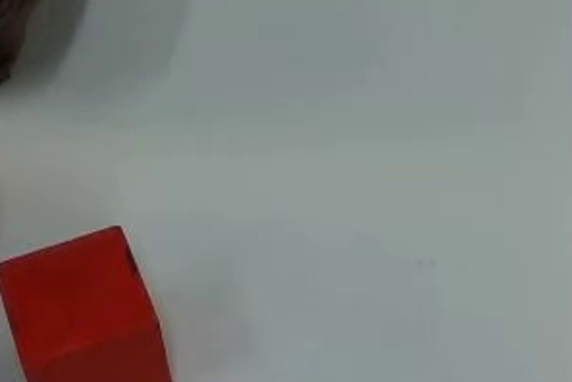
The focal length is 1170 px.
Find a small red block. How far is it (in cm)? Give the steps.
Position in the image: (78, 301)
Endpoints: (17, 351), (150, 306)
Apparent size = sqrt((150 - 17)**2 + (351 - 306)**2) = 140 px
Real size ~ 4.8 cm
Depth = focal length * real size / apparent size = 1170 * 4.8 / 140 = 40.1 cm
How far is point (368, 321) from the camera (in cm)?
46.5
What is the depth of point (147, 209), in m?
0.507
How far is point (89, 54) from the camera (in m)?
0.573
